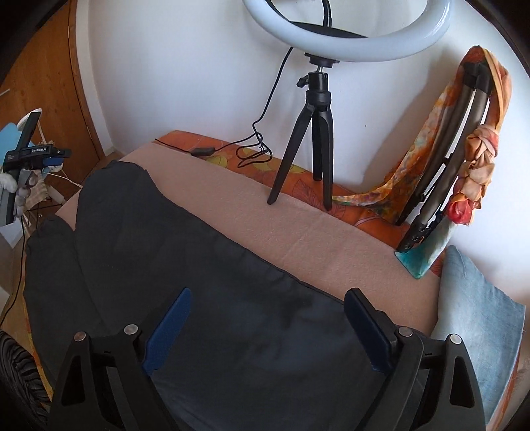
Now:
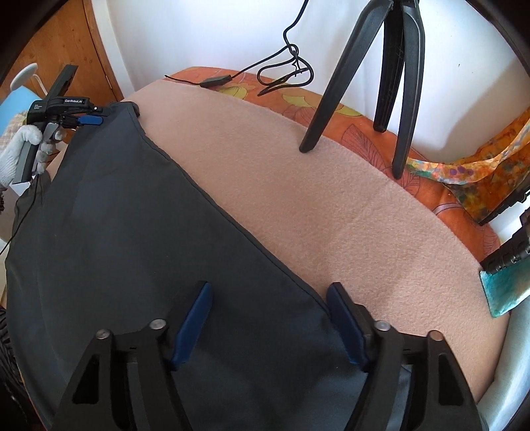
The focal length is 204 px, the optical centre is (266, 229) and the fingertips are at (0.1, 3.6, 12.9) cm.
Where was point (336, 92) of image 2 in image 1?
[286, 164]
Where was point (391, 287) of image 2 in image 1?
[326, 267]
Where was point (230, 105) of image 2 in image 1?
[218, 173]
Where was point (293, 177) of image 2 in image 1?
[262, 220]
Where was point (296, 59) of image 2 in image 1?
[261, 143]
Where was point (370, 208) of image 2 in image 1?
[310, 229]
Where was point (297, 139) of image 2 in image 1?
[265, 196]
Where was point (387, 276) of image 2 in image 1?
[323, 261]
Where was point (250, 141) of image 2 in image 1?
[237, 200]
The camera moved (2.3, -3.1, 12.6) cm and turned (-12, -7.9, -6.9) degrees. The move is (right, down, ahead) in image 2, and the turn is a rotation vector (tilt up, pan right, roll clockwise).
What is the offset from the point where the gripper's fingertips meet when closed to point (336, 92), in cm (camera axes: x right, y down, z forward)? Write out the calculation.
Same point in image 1: (286, 164)
Lens distortion: too large to triangulate
Estimated depth: about 12.2 cm
Right of the camera: about 5.2 cm
Down from the camera: about -10.3 cm
Offset = (right, down, depth) - fingertips = (5.2, -10.3, 12.2) - (0.1, 3.6, 12.9) = (5.1, -13.9, -0.7) cm
Between the fingers? no
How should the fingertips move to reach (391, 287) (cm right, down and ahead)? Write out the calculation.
Same point in image 1: (326, 267)
Lens distortion: too large to triangulate
Estimated depth: about 11.4 cm
Right of the camera: about 8.3 cm
Down from the camera: about 3.9 cm
Offset = (right, down, depth) - fingertips = (8.3, 3.9, 11.4) - (0.1, 3.6, 12.9) = (8.2, 0.3, -1.5) cm
Between the fingers? no
